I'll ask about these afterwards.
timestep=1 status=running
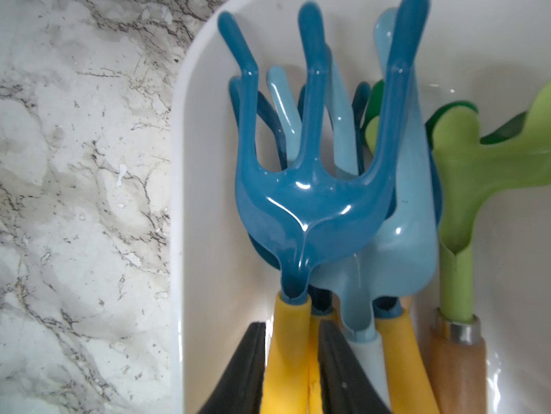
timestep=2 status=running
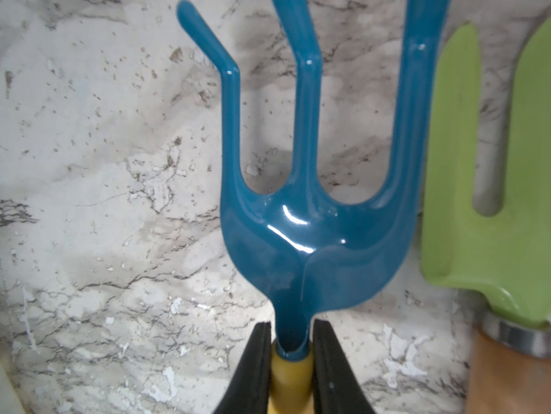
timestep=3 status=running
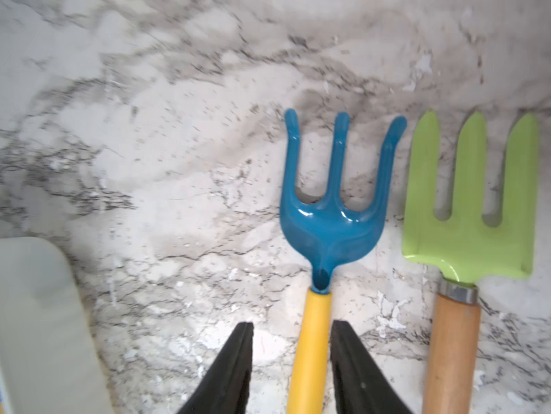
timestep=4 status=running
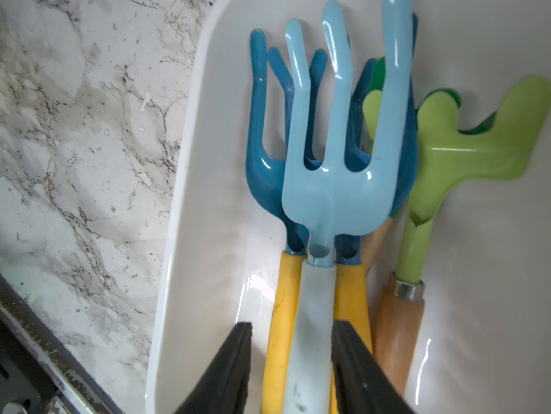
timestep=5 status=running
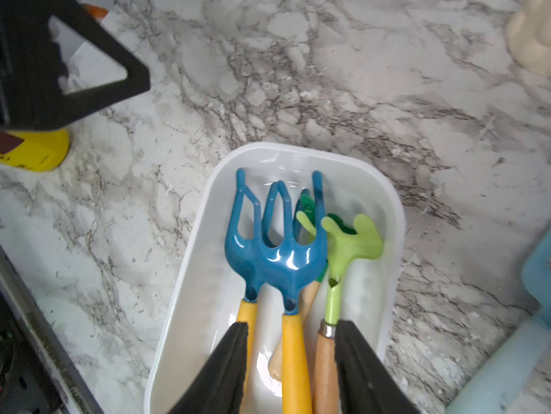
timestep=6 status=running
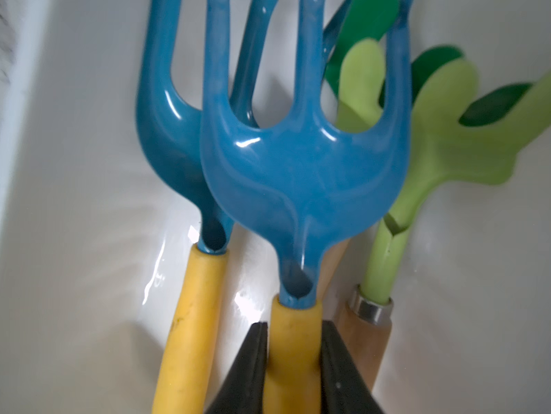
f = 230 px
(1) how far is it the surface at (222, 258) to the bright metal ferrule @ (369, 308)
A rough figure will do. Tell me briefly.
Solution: Around 7cm, point to point.
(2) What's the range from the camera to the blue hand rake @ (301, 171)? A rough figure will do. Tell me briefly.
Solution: Roughly 8cm.
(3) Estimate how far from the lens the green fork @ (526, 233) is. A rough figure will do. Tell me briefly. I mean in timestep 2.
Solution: Approximately 8cm.
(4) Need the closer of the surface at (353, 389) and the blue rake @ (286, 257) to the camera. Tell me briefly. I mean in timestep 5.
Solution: The surface at (353, 389), by the look of it.
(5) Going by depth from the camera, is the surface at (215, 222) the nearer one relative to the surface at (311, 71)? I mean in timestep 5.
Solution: yes
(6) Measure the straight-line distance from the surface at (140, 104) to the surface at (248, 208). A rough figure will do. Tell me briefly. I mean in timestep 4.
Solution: Best guess: 12cm.
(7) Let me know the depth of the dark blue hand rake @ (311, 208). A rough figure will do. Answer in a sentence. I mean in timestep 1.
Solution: I'd say 9cm.
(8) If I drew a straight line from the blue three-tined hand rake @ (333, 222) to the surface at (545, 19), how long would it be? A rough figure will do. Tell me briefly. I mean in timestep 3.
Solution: Close to 16cm.
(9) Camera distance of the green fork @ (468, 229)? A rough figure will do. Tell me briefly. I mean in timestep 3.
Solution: About 13cm.
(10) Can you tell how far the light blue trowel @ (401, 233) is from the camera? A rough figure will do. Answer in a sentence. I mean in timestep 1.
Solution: It's 9cm away.
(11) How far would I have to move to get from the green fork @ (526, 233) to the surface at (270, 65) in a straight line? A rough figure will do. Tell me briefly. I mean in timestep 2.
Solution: Around 11cm.
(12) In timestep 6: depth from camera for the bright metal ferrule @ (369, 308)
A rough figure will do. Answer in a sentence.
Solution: Its depth is about 10cm.
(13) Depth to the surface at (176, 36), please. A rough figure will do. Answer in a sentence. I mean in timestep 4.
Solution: Its depth is about 18cm.
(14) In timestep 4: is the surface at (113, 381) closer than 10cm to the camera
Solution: no
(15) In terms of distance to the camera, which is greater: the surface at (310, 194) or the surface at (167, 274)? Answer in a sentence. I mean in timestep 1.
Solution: That's the surface at (167, 274).
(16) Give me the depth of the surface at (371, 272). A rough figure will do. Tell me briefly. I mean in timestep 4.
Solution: Somewhere near 14cm.
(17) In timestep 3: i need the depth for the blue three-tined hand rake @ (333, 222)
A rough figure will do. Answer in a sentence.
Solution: The depth is 15cm.
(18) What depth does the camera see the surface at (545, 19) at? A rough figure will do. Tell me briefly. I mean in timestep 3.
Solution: Estimated at 13cm.
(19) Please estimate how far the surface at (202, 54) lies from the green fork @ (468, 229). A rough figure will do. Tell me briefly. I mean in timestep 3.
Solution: Somewhere around 21cm.
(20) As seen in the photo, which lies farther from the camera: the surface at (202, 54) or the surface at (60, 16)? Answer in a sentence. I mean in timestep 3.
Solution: The surface at (60, 16) is further.
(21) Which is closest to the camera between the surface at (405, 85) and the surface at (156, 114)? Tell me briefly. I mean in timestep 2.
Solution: Should be the surface at (405, 85).
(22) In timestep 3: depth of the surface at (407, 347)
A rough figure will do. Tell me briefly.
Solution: Approximately 16cm.
